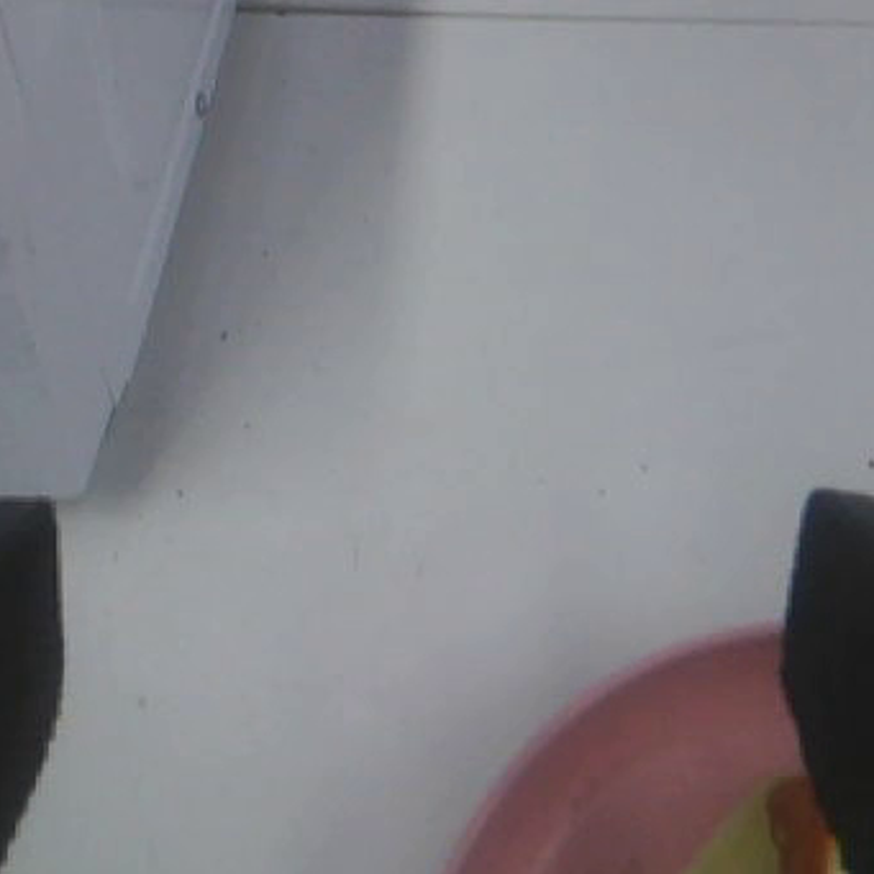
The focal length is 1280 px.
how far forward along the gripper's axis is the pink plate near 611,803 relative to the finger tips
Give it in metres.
0.13
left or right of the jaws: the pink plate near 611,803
right
